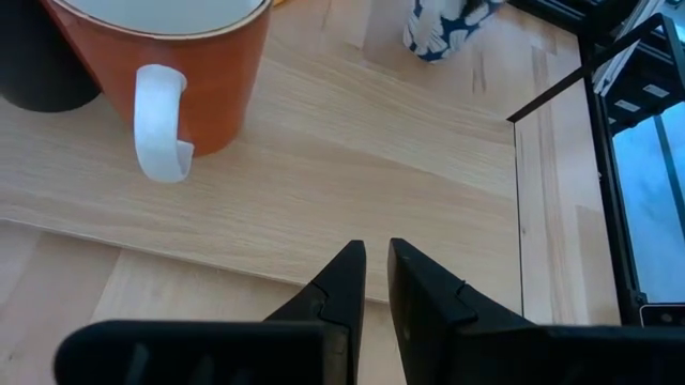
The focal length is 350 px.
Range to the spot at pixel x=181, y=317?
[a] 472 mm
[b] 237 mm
[b]
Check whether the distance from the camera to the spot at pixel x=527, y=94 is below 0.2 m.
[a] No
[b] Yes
[a]
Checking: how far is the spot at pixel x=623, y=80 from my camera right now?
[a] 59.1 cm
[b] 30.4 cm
[a]
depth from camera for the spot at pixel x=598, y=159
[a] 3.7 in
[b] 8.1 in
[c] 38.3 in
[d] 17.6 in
[d]
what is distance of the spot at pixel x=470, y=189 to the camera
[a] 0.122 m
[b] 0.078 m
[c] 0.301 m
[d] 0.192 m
[c]
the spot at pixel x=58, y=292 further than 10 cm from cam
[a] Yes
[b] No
[a]
